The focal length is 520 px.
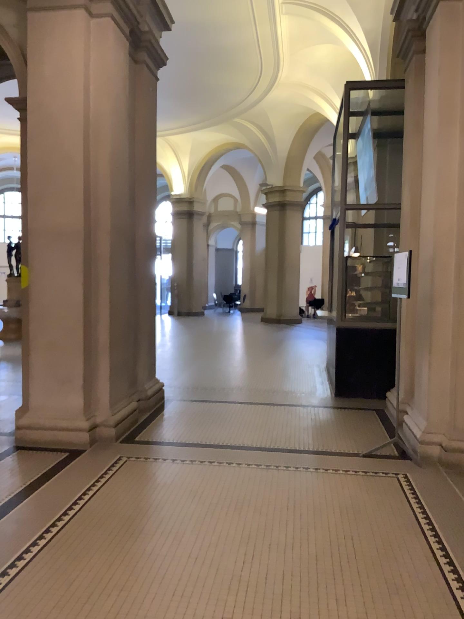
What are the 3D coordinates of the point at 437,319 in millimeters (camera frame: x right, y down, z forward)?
(1764, 141, 4438)

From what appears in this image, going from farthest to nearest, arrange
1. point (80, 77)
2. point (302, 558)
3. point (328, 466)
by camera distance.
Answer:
point (80, 77) > point (328, 466) > point (302, 558)

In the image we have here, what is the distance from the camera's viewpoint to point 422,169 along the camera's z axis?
15.0ft

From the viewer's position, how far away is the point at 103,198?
4.88 meters

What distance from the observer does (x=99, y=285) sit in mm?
4910

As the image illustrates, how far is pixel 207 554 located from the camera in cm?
293

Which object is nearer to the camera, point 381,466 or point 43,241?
point 381,466

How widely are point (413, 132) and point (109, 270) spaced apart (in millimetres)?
3126

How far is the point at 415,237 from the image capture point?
187 inches

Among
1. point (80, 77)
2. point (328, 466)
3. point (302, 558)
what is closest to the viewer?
point (302, 558)

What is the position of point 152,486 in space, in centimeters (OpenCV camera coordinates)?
(-59, 136, 386)

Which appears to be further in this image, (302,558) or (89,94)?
(89,94)

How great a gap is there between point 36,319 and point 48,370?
1.59 ft

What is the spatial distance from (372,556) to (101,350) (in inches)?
119

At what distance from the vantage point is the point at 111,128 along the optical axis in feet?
16.1

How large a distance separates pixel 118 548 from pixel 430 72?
175 inches

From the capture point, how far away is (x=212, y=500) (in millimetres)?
3625

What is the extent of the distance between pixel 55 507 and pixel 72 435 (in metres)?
1.30

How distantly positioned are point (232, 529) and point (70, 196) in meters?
3.24

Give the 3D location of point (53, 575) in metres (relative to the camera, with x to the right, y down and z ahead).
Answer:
(-0.92, 1.40, 2.67)

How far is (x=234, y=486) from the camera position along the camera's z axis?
3.88m

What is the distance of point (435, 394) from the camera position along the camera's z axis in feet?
14.7
